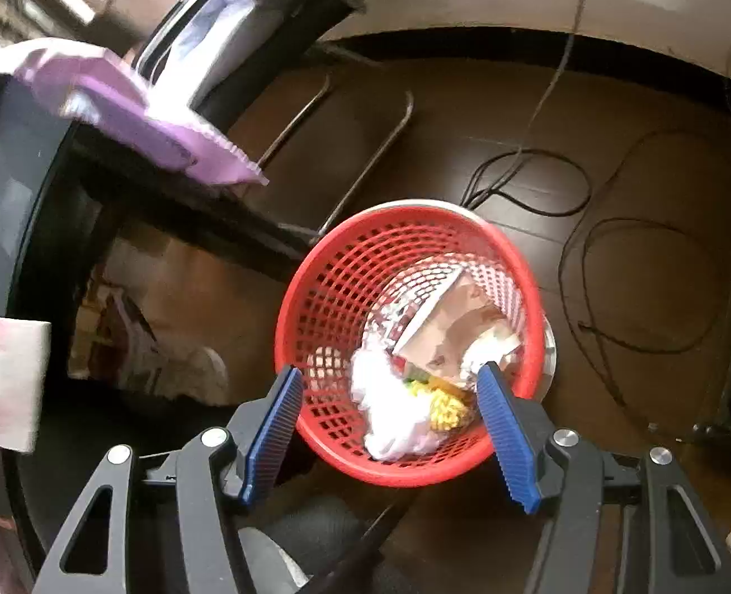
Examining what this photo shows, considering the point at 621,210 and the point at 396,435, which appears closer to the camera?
the point at 396,435

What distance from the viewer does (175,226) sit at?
0.319m

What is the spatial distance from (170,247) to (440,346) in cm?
146.5

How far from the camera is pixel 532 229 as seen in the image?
609 millimetres

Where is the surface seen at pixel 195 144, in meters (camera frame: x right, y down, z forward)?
(-0.154, -0.133, 0.258)

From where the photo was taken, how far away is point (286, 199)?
990mm

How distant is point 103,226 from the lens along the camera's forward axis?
26.4cm

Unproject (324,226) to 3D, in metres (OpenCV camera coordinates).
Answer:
(-0.104, -0.173, 0.840)

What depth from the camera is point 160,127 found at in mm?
219

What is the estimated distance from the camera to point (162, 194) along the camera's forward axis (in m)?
0.274

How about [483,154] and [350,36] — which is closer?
[483,154]

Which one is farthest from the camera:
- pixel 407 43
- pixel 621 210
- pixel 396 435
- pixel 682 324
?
pixel 407 43

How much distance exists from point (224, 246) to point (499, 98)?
73.9 cm

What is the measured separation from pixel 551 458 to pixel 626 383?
56.7 centimetres

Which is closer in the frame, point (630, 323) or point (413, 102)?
point (630, 323)

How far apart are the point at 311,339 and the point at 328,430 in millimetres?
81

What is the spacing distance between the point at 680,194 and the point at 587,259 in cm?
27.2

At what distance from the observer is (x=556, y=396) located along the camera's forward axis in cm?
51.8

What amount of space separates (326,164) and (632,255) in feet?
2.667

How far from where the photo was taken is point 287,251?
428 millimetres

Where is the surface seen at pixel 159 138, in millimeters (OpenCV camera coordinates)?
(-177, -130, 230)

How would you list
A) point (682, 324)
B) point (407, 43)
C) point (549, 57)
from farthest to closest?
point (407, 43) → point (549, 57) → point (682, 324)

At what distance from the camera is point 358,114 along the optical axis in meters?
0.929
